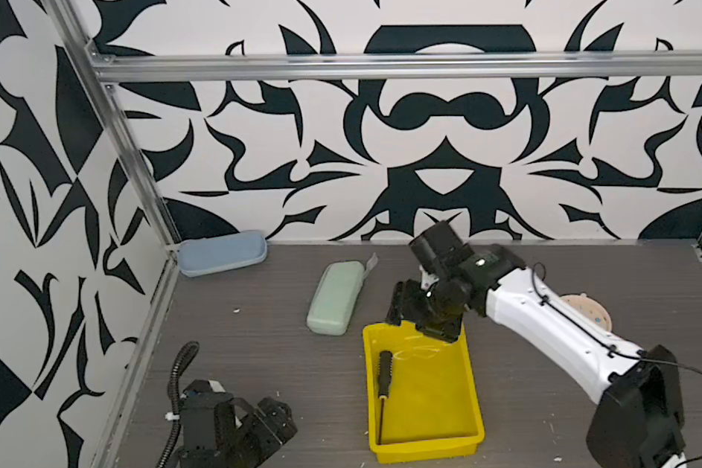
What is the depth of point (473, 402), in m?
0.911
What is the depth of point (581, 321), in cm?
61.8
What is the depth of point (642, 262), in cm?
124.4
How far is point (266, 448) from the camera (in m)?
0.774
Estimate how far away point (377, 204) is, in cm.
120.6
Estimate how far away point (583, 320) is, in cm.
62.2
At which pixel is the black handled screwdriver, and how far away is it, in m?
(385, 356), 1.028 m
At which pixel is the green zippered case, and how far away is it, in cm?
(333, 304), 108.5 cm
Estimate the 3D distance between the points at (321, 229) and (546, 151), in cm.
50.7
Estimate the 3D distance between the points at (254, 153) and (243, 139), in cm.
3.9
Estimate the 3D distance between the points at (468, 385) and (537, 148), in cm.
49.8
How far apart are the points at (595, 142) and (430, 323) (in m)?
0.542
